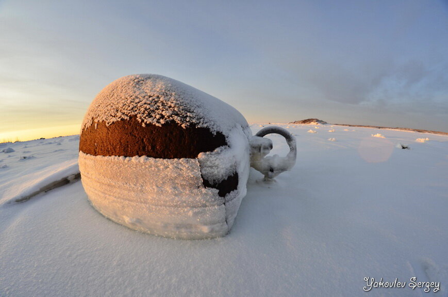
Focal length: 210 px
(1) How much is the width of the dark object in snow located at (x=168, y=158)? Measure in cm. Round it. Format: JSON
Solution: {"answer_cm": 99}
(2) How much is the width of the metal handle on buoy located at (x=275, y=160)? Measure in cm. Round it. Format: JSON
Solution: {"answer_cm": 33}
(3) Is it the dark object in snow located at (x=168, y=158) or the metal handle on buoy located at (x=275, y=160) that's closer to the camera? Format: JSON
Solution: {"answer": "dark object in snow"}
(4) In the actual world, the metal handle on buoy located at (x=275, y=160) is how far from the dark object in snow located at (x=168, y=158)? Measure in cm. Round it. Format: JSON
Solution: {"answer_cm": 82}
